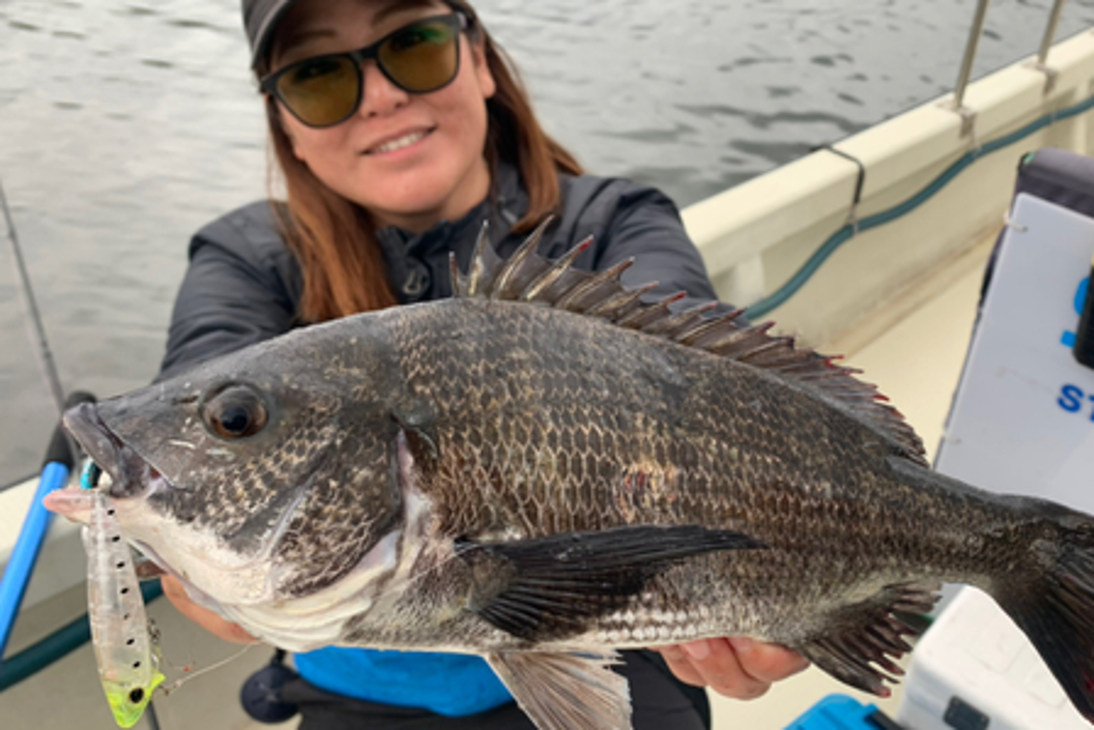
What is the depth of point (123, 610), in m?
0.286
